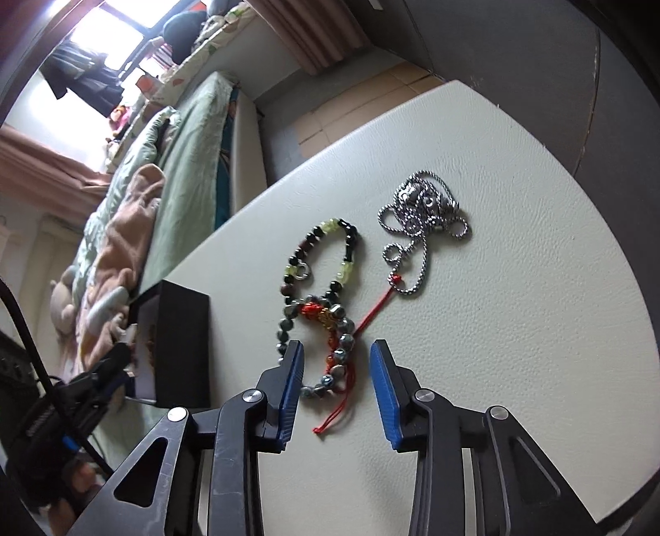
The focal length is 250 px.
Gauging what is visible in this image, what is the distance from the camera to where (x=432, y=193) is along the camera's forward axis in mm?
144

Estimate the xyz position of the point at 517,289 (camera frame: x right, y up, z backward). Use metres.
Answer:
(0.098, -0.003, -0.111)

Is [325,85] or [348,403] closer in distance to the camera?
[348,403]

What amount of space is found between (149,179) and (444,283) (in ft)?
2.26

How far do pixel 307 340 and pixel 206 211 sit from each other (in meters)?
0.44

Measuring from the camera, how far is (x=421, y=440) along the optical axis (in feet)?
0.21

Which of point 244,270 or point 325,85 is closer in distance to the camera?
point 244,270

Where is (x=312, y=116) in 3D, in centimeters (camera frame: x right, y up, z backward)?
(-10.3, 79.4, -101.6)

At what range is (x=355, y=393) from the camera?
14.3cm

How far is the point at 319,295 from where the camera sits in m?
0.17

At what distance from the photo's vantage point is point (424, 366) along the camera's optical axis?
0.13 metres

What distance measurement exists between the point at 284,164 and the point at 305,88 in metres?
0.64

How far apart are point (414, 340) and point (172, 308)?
20.1 cm

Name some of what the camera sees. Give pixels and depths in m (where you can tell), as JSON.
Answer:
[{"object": "silver chain", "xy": [421, 223]}, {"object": "cream table", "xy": [516, 330], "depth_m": 0.106}]

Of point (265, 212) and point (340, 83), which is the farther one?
point (340, 83)

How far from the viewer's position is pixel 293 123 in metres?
1.07

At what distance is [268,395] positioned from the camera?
0.269 ft

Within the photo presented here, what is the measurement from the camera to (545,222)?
4.20 inches
